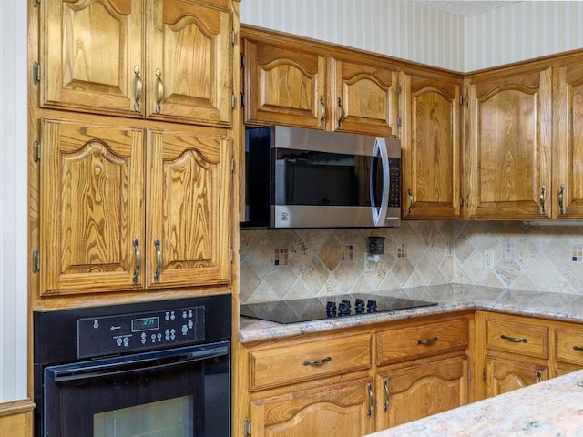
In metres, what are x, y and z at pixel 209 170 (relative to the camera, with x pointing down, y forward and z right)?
(-0.17, 2.22, -0.30)

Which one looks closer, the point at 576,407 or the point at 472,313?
the point at 576,407

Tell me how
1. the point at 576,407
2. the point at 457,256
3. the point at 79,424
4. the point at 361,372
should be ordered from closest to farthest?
1. the point at 576,407
2. the point at 79,424
3. the point at 361,372
4. the point at 457,256

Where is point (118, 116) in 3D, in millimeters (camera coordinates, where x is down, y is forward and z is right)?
(-340, 2041, -577)

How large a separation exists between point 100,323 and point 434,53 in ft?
8.62

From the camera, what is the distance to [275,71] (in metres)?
2.71

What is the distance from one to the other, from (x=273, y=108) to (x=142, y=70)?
75cm

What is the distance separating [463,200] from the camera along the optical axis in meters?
3.48

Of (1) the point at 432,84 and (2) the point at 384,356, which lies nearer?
(2) the point at 384,356

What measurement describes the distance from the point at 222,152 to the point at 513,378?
72.0 inches

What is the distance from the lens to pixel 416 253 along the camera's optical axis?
3.74m

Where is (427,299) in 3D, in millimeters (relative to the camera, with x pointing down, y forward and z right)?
(430, 3221, 719)

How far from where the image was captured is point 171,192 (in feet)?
7.01

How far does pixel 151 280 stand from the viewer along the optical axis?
2096 mm

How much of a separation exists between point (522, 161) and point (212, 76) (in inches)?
72.2

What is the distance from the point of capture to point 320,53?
2.87 meters

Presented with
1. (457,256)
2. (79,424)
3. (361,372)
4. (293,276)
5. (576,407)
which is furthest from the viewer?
(457,256)

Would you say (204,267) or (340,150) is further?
(340,150)

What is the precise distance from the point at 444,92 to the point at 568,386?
2.29m

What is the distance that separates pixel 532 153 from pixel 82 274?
7.77ft

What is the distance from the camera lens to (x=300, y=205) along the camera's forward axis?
2643 mm

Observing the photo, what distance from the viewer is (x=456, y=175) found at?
3.44m

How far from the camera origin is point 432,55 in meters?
3.66
